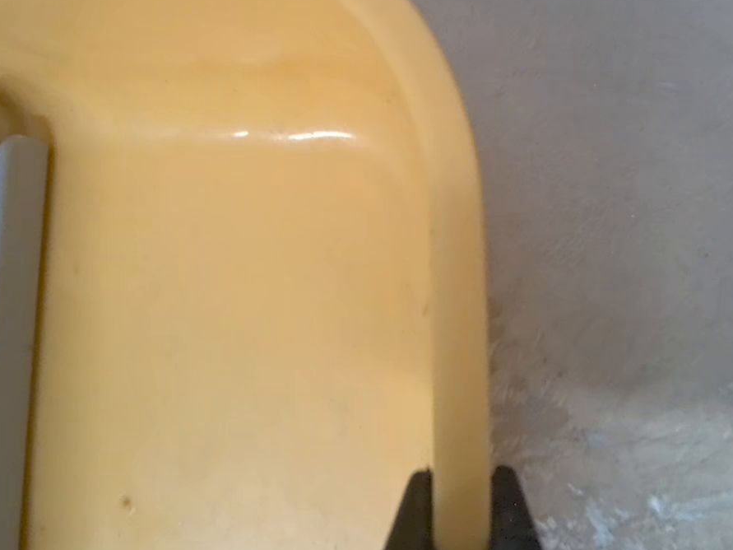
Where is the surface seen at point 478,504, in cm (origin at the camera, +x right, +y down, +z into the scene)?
(1.7, 3.0, 8.2)

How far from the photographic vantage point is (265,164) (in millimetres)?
161

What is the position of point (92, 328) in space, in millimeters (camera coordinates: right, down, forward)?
(-78, 13, 181)

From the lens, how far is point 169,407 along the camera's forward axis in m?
0.175

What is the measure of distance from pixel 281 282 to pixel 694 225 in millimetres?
112

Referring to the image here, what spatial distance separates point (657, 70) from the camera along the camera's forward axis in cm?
13.1

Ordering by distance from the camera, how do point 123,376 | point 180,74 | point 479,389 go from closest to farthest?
1. point 479,389
2. point 180,74
3. point 123,376

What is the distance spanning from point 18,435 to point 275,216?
0.309 feet

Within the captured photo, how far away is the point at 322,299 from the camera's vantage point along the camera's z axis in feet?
0.521

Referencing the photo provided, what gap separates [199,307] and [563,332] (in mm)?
102

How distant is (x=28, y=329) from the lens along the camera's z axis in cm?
18.2

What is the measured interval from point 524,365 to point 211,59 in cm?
11.0

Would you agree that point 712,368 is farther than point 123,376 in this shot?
No

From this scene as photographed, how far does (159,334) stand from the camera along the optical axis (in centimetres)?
17.5

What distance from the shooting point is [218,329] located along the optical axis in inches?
6.65

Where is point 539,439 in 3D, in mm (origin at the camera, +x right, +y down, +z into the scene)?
(46, 40, 146)

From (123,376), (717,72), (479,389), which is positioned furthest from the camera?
(123,376)

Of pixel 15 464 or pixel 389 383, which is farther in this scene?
pixel 15 464

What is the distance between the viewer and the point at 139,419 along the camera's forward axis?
0.583 ft

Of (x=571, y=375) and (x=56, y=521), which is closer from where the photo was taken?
(x=571, y=375)

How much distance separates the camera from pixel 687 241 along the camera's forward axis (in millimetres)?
131

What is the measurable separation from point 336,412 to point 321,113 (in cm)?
7.6

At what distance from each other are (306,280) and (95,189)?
0.070m
